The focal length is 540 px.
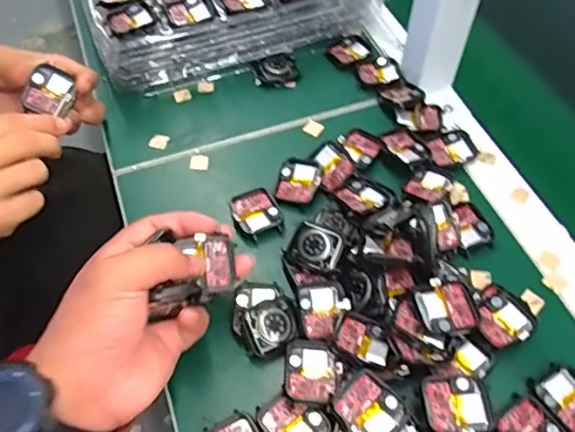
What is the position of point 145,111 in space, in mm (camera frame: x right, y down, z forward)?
(-141, -104, 537)

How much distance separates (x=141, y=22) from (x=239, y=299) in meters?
0.281

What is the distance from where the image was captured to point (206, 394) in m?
0.378

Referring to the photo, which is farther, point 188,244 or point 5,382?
point 188,244

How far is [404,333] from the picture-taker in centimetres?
36.1

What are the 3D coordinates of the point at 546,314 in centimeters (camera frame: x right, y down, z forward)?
(19.5, 7.4, 40.6)

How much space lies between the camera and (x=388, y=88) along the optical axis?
0.535 metres

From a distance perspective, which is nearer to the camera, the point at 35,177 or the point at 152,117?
the point at 35,177

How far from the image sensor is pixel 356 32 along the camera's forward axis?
0.592 metres

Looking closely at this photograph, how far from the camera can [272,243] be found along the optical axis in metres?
0.447

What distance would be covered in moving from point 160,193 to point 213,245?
0.146 metres

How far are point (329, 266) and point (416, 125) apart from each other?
181 mm

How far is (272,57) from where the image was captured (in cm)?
56.3

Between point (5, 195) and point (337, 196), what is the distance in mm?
256

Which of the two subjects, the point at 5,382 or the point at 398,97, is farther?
the point at 398,97

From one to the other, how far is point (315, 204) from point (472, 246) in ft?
0.432

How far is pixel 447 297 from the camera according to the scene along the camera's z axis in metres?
0.378

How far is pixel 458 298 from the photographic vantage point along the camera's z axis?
0.377 m

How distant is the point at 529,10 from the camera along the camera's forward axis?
151.0 centimetres

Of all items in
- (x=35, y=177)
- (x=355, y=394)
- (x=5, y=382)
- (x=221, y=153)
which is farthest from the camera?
(x=221, y=153)

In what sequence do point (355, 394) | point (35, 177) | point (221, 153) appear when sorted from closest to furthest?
point (355, 394) → point (35, 177) → point (221, 153)

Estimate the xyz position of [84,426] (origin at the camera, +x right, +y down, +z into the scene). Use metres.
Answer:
(-0.110, 0.114, 0.293)

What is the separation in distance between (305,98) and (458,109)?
15.1 cm
